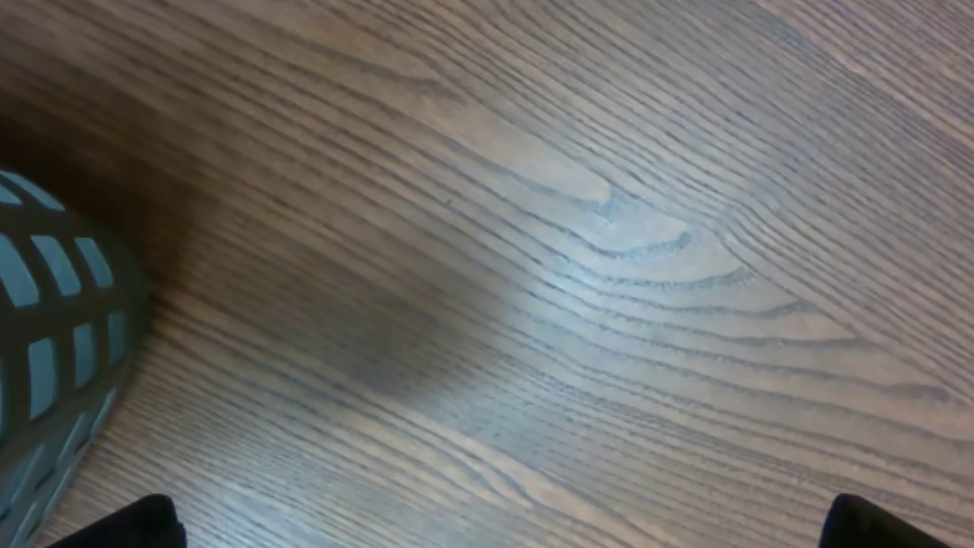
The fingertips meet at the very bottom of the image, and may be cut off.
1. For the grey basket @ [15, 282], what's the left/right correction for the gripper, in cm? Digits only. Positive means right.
-10.6
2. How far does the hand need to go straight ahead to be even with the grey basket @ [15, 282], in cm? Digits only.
5.6
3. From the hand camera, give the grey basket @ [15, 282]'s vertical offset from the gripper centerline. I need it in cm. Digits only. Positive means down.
-2.1
